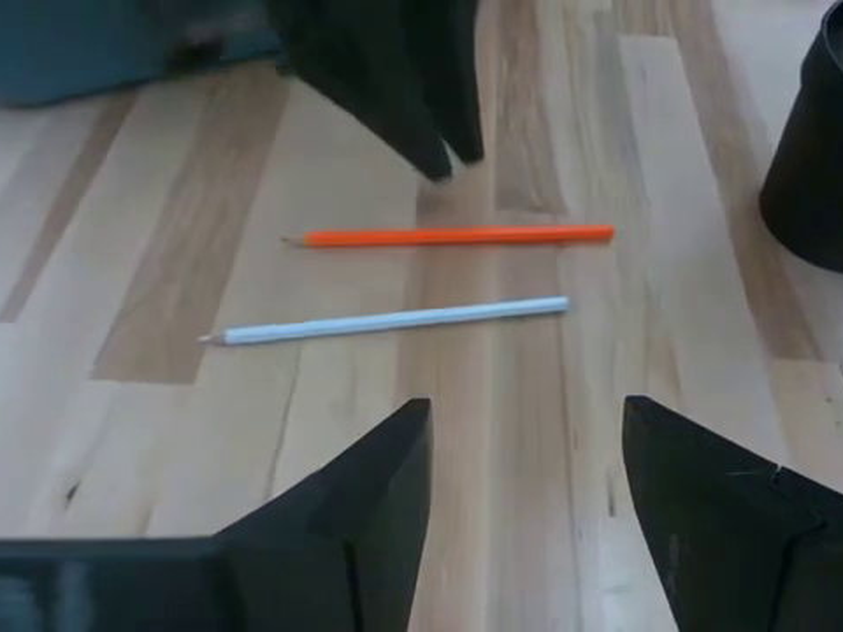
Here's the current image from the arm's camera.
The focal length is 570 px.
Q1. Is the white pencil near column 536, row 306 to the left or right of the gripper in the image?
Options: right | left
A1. right

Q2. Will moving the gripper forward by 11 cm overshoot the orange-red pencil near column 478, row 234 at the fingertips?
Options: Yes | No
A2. No

